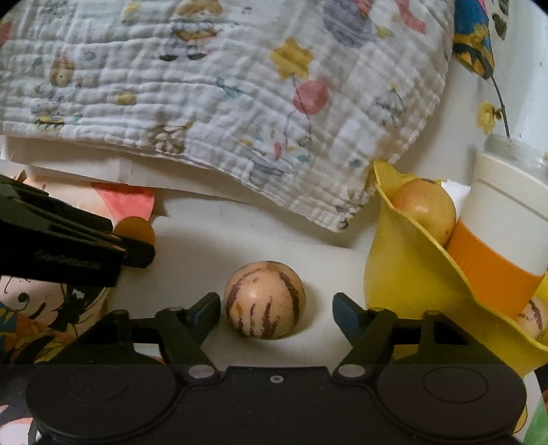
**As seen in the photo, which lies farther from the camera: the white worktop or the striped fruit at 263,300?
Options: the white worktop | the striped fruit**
the white worktop

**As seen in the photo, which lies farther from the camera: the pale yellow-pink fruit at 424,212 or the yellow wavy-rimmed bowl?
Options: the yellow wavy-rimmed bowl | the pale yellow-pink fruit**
the pale yellow-pink fruit

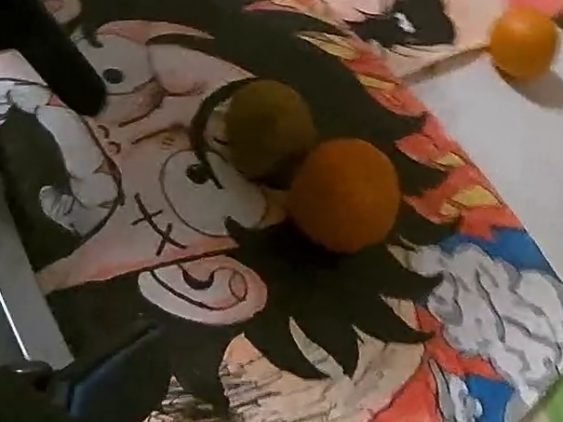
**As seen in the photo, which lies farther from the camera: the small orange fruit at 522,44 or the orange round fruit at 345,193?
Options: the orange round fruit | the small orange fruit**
the small orange fruit

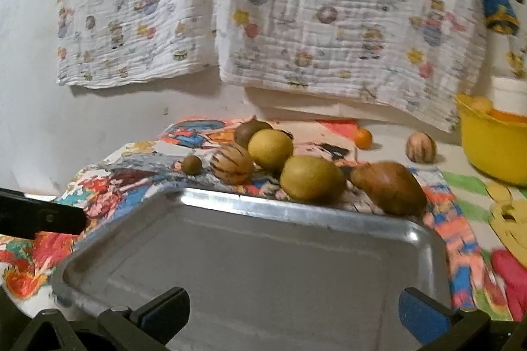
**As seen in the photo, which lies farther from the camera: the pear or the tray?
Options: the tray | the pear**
the pear

